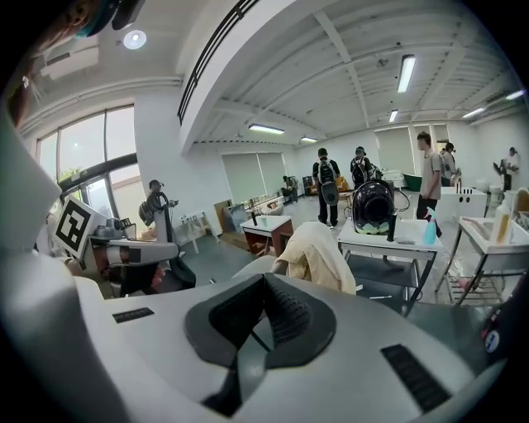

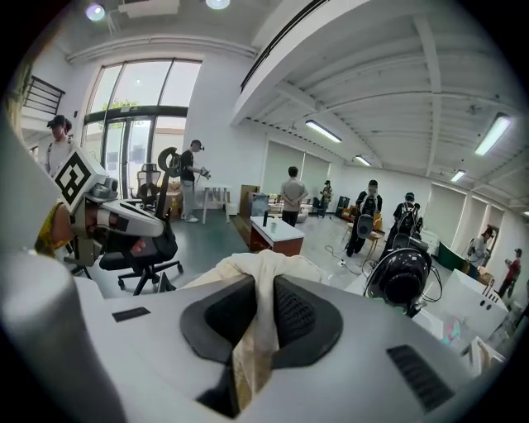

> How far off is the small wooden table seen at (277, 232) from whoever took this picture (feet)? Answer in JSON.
{"value_ft": 4.2}
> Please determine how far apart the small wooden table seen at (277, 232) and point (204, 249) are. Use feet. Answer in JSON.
{"value_ft": 3.5}
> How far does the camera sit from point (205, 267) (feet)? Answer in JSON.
{"value_ft": 4.2}
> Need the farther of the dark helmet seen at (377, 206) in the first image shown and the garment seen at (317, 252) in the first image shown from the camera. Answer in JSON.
{"value": "dark helmet"}
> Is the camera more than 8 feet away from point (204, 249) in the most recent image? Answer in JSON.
{"value": false}
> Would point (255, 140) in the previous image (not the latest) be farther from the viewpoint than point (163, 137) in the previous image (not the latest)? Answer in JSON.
{"value": true}
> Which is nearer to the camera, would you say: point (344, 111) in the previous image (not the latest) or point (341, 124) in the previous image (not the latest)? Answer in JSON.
{"value": "point (344, 111) in the previous image (not the latest)"}
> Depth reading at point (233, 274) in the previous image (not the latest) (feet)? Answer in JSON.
{"value_ft": 4.8}
